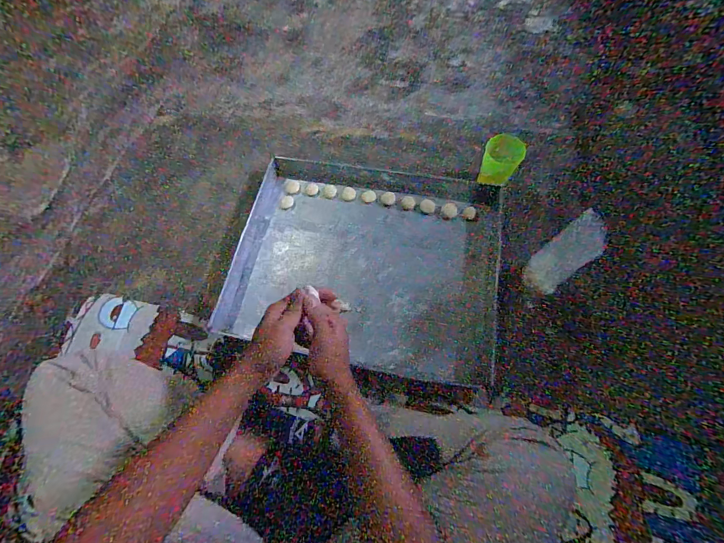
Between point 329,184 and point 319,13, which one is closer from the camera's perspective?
point 329,184

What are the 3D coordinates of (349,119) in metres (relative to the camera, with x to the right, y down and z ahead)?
(-0.031, -0.391, 0.893)

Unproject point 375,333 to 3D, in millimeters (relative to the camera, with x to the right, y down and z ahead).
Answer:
(25, 120, 668)

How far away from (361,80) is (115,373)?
2.815ft

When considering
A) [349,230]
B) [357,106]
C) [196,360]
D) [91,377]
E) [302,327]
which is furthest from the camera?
[357,106]

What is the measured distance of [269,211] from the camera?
0.781 meters

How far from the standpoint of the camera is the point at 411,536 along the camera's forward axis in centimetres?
40.3

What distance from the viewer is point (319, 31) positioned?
0.970 metres

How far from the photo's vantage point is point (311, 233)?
2.536 feet

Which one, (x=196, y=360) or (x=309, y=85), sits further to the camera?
(x=309, y=85)

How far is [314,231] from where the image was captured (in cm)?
77.5

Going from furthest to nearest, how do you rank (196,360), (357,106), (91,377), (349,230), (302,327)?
(357,106) → (349,230) → (196,360) → (91,377) → (302,327)

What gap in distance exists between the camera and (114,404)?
524mm

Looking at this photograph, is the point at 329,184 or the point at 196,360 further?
the point at 329,184

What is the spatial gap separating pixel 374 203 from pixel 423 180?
0.121 m

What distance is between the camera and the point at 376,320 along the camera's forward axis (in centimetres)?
67.2

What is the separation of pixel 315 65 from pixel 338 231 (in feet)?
1.699

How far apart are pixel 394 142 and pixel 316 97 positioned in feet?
0.872

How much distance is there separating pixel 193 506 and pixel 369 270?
18.30 inches

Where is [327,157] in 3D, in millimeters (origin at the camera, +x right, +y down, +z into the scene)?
(-85, -276, 842)

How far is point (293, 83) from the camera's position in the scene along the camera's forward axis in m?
0.934

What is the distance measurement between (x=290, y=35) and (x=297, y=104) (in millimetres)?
236

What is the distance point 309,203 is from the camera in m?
0.799
